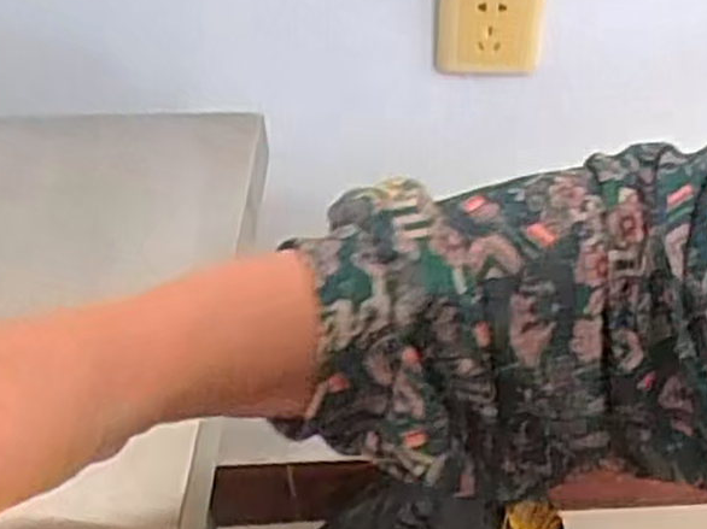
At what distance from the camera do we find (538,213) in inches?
13.69

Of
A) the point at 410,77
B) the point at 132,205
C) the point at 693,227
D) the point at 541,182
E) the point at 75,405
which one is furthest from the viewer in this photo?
the point at 410,77

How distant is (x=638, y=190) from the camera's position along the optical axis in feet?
1.155

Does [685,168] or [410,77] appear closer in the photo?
[685,168]

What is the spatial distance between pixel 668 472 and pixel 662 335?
9.4cm

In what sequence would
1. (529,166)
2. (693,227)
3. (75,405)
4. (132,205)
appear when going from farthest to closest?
(529,166) > (132,205) > (693,227) > (75,405)

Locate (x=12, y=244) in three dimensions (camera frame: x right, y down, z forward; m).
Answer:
(-0.163, -0.009, 0.494)

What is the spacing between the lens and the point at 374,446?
37.0cm

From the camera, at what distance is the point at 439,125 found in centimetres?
90.2

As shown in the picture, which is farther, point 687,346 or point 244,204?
point 244,204

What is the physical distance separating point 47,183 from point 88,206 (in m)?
0.026

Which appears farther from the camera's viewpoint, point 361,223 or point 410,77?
point 410,77

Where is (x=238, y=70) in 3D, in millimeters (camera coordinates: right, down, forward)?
(-95, -165, 850)

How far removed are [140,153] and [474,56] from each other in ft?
1.225

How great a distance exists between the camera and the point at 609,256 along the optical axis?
0.343 meters

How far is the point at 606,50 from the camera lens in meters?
0.802

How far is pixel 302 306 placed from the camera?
0.319 meters

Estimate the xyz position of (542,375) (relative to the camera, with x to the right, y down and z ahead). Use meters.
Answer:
(0.072, 0.042, 0.355)

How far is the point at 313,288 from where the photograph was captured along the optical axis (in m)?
0.320

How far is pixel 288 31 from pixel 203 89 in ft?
0.402

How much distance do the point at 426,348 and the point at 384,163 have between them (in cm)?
63.0

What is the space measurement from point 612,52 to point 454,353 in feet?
1.784

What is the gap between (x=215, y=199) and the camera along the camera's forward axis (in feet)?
1.699
